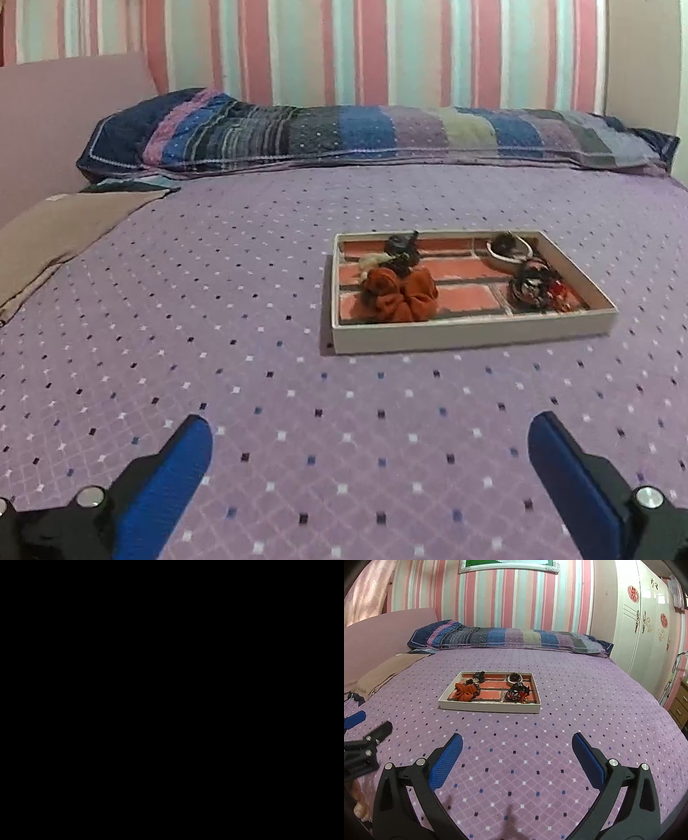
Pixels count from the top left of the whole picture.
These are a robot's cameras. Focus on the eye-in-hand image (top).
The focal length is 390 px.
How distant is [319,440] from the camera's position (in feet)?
0.977

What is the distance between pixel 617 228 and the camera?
0.674 meters

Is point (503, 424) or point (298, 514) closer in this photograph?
point (298, 514)

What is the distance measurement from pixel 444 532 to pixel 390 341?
0.204m

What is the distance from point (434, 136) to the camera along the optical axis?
113.6 centimetres

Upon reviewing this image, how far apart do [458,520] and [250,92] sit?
1872mm

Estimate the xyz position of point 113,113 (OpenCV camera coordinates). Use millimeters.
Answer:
(-957, -695, 1311)

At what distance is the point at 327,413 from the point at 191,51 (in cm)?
190.2

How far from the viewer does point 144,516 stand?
0.067 metres

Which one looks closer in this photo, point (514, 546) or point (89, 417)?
point (514, 546)

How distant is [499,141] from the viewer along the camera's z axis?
1.127 m

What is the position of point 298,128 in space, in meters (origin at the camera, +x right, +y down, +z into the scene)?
(-0.147, -0.485, 1.187)

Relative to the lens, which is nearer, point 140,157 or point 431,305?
point 431,305

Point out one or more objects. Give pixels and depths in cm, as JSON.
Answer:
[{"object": "orange scrunchie", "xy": [402, 294], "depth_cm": 42.9}, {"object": "brown folded cloth", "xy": [31, 259], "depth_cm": 61.9}, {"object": "patchwork pillow", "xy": [367, 139], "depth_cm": 114.5}, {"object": "shallow white tray", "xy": [469, 337], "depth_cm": 38.6}]

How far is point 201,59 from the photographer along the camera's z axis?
1.597 m

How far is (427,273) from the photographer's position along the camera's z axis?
0.434 metres

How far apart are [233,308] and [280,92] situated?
1507 millimetres

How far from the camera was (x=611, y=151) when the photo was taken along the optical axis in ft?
3.743
